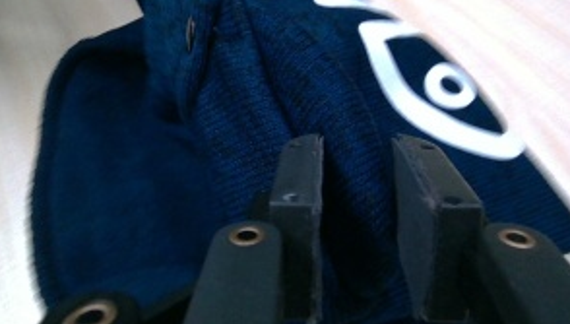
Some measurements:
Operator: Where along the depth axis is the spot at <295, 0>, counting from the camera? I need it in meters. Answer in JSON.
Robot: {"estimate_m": 0.161}
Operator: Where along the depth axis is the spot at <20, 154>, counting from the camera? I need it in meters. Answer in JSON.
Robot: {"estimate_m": 0.222}
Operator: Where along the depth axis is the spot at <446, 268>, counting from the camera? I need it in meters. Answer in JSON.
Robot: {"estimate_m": 0.073}
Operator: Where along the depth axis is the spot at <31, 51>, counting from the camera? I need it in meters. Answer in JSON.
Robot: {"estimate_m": 0.263}
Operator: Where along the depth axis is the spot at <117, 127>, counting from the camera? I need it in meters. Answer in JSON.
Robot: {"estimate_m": 0.215}
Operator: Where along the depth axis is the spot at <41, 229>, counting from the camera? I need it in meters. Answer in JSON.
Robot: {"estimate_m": 0.187}
